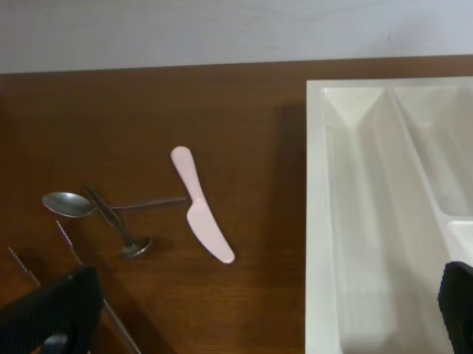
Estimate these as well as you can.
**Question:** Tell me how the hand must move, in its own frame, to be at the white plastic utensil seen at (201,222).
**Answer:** left 65 mm / down 123 mm / forward 192 mm

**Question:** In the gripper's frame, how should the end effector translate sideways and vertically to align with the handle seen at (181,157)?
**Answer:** left 103 mm / down 106 mm

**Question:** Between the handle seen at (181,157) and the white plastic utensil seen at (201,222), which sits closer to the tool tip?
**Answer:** the white plastic utensil

